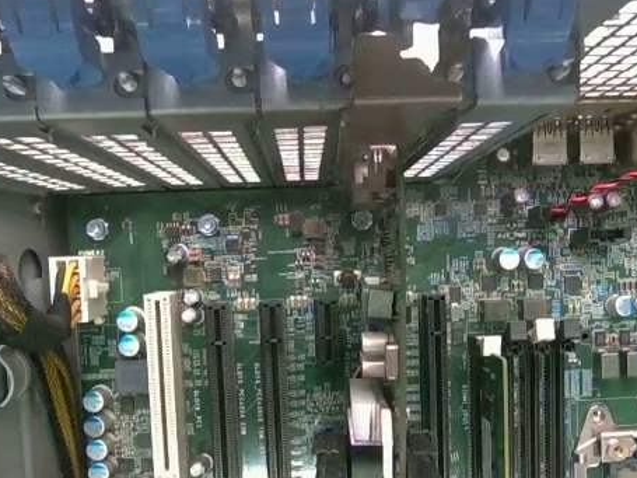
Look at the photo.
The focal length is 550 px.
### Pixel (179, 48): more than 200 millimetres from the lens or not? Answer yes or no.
No

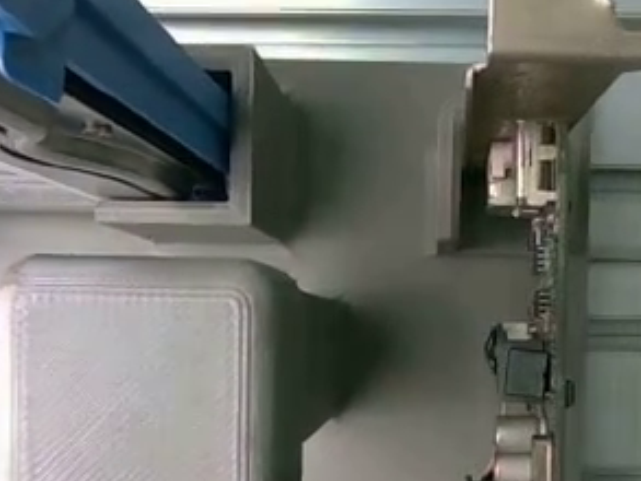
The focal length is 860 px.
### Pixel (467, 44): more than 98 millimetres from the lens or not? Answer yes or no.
Yes

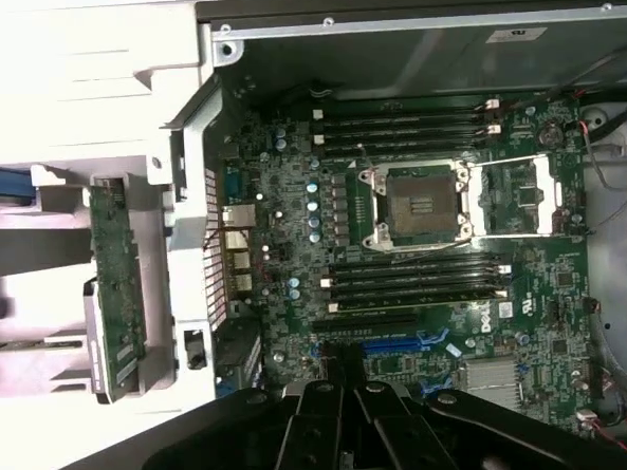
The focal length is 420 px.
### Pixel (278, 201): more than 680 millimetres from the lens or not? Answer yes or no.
No

